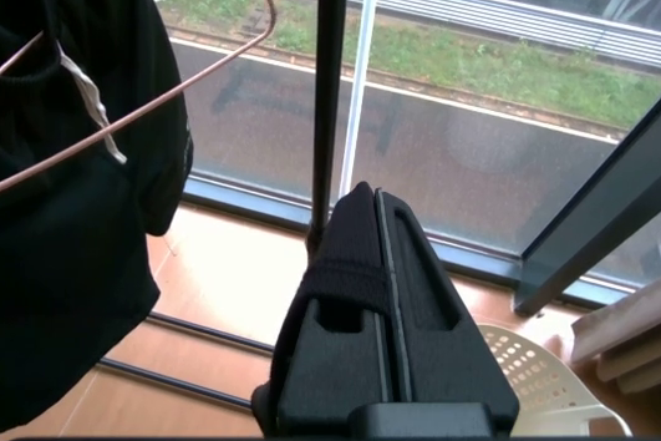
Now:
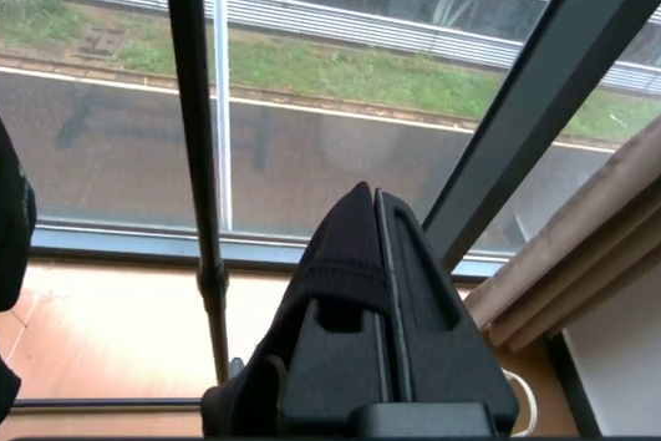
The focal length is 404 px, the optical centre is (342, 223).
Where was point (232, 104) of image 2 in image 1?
[366, 88]
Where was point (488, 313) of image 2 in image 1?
[599, 342]
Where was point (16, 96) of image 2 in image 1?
[190, 65]
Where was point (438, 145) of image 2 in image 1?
[576, 152]
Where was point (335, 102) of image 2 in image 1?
[472, 97]
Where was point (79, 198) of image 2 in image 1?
[223, 157]
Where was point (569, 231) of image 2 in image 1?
out of view
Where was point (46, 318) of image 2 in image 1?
[184, 253]
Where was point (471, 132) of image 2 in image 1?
[618, 143]
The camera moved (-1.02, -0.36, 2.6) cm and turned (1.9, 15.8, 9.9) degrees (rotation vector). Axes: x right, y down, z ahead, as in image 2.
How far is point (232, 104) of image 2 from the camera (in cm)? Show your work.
Same point in image 1: (366, 88)
Lens distortion: small
Corrected for the turn = (366, 88) rotated by (-1.9, -15.8, -9.9) degrees = (231, 107)
Disparity in y = 107 - 104 = 3 px, too small to triangulate
Estimated depth ≈ 96.5 cm
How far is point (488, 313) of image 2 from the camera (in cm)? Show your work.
Same point in image 1: (599, 342)
Lens distortion: small
Corrected for the turn = (599, 342) rotated by (-1.9, -15.8, -9.9) degrees = (480, 309)
Disparity in x = 480 - 488 = -8 px, too small to triangulate
Estimated depth ≈ 124.7 cm
